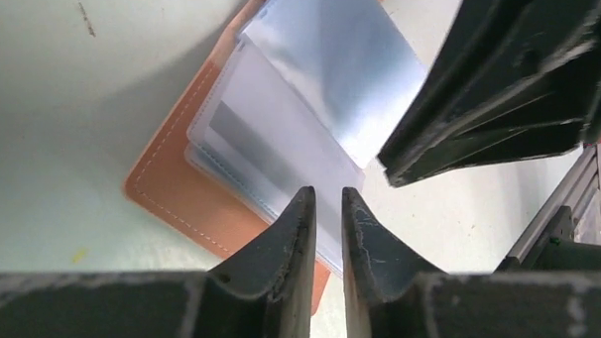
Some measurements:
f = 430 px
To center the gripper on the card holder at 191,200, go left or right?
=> left
